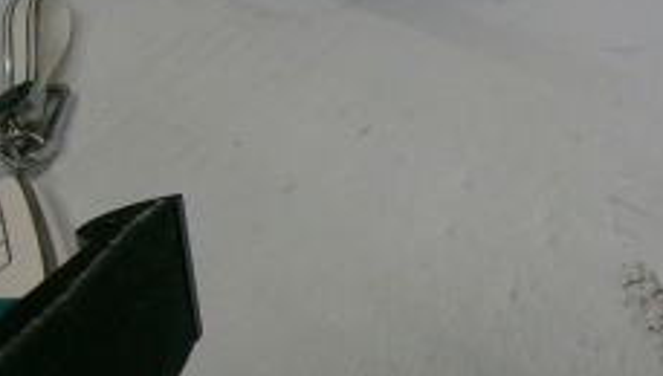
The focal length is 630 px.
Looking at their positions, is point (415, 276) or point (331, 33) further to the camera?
point (331, 33)

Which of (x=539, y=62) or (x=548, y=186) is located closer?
(x=548, y=186)

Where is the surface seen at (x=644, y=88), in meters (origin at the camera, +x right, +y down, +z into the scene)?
(0.105, -0.034, 0.198)

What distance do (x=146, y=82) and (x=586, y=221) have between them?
0.178 meters

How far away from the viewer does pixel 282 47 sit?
0.845 feet

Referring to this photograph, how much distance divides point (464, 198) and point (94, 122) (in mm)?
145

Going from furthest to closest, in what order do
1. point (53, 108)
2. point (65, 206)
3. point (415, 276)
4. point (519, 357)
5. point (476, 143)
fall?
point (53, 108) > point (65, 206) > point (476, 143) > point (415, 276) > point (519, 357)

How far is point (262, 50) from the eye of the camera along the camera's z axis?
260 mm

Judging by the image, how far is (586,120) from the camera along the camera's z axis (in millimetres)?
195

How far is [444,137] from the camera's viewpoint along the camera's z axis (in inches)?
8.04

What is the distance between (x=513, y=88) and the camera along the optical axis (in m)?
0.213

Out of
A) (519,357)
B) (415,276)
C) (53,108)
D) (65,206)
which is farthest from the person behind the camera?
(53,108)

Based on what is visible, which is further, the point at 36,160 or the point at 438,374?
the point at 36,160

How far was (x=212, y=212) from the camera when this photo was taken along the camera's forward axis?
8.07 inches

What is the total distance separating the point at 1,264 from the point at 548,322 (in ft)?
0.533

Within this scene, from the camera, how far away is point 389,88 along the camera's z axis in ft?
0.745

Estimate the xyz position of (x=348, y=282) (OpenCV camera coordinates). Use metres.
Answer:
(0.005, 0.026, 0.175)

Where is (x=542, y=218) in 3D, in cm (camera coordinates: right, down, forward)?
(6.1, 0.9, 17.3)

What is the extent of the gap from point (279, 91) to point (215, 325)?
0.098m

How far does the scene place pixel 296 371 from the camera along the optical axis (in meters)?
0.160

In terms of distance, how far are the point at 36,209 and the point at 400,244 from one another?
0.122 m

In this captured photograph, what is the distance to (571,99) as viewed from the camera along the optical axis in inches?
7.98

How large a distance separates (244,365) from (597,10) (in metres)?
0.182
